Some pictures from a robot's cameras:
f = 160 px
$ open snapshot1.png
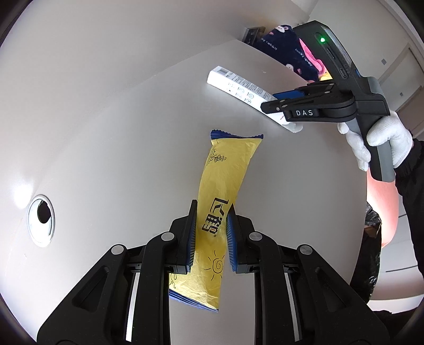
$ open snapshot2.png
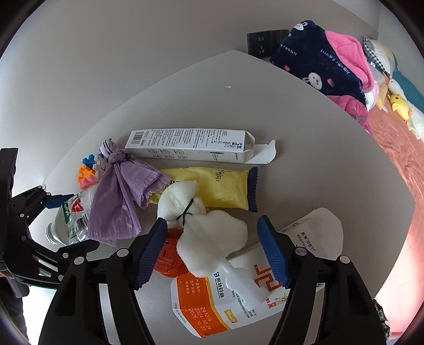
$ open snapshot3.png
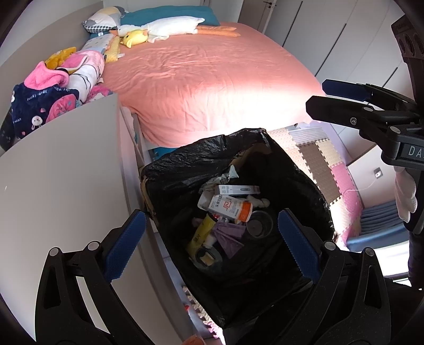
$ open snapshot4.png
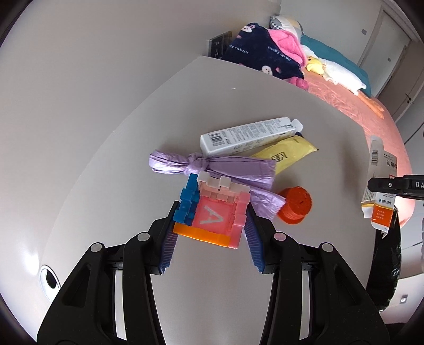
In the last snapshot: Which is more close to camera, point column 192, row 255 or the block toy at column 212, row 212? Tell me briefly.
The block toy at column 212, row 212 is nearer the lens.

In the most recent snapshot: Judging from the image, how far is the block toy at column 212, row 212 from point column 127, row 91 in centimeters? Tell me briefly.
The distance is about 22.8 centimeters.

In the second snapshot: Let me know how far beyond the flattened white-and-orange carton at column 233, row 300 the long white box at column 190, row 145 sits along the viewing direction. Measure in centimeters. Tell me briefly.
That's about 7.0 centimeters.

